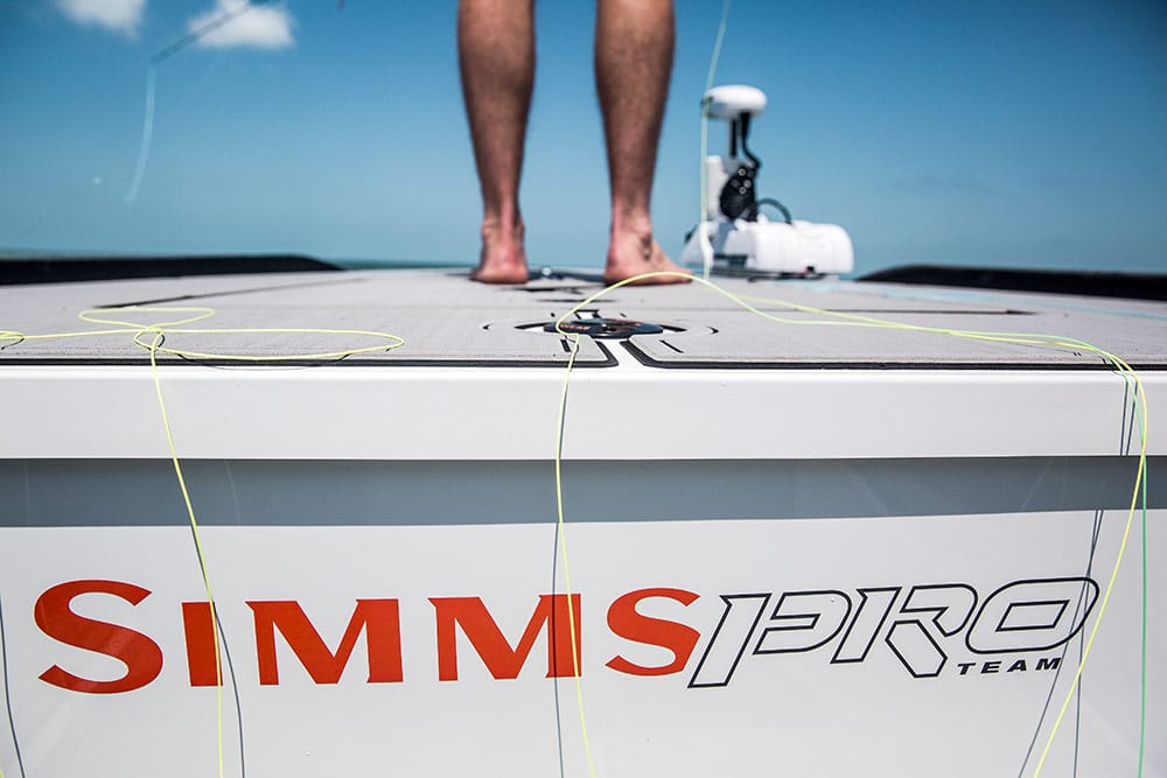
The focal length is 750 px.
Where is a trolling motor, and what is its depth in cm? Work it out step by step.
Pixel: (743, 208)
Endpoints: (701, 103), (788, 273)
Apparent size = √((788 − 701)² + (273 − 103)²) = 191 px
Real size ≈ 33.0 cm
Depth = focal length × real size / apparent size = 750 × 33.0 / 191 = 129.6 cm
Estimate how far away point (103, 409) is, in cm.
23.1
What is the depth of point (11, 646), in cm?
24.8
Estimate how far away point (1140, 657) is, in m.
0.27
